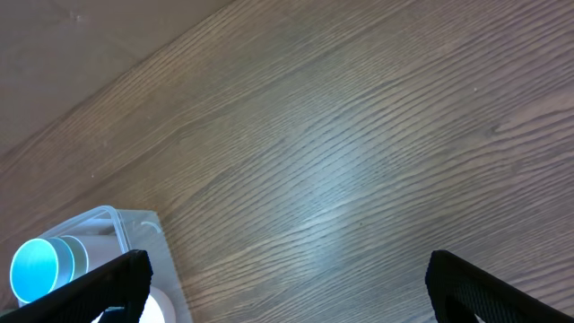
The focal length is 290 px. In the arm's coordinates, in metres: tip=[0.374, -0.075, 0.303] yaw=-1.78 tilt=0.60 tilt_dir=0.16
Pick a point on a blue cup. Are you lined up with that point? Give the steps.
Blue cup: pixel (42, 260)
Spot straight below the gripper: (340, 214)
Gap right in the image ≈ -0.365 m
Gap up in the image ≈ -0.059 m
Image right, in the arm's axes = (cos(yaw), sin(yaw)) = (cos(-1.78), sin(-1.78)) = (-0.208, -0.978)
Image up, in the arm's axes = (-sin(yaw), cos(yaw)) = (0.978, -0.208)
Move = gap right × image right + gap up × image up = -0.365 × (-0.208, -0.978) + (-0.059) × (0.978, -0.208) = (0.018, 0.369) m
New position = tip + move = (0.374, -0.075) + (0.018, 0.369) = (0.392, 0.294) m
Length of the move = √(0.018² + 0.369²) = 0.369 m
Lined up (within 0.02 m)? 0.369 ≥ 0.02, so no
